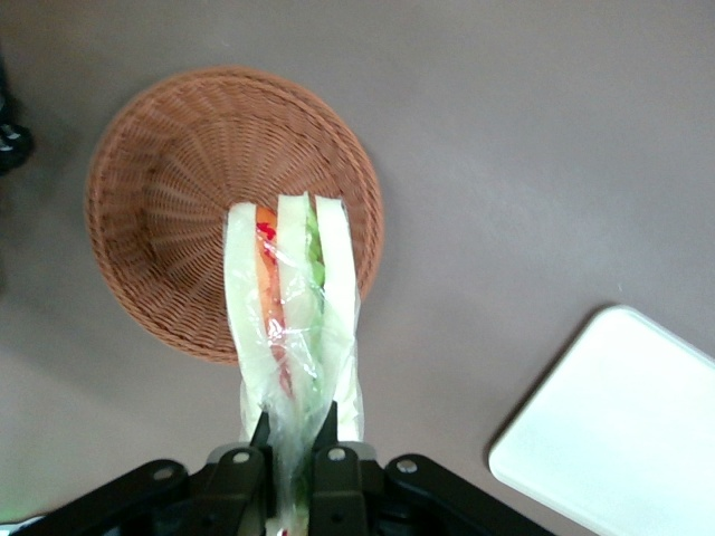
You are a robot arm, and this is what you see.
(1) Looking at this photo, is the spot at pixel 141,198 farther from the camera than the spot at pixel 276,455?
Solution: yes
(2) The spot at pixel 454,371 and the spot at pixel 568,68: which one is nearer to the camera?
Solution: the spot at pixel 568,68
(3) What's the distance to the spot at pixel 656,393 from the camera position?
Solution: 527 mm
(4) So how far away from us is the spot at pixel 184,258 in this picture?
Solution: 474 mm
(5) Now find how far the spot at pixel 141,198 is from the spot at pixel 276,455.
Solution: 410 mm
(6) Tell me if the spot at pixel 693,292 is beyond 800 mm from the camera.
Solution: no
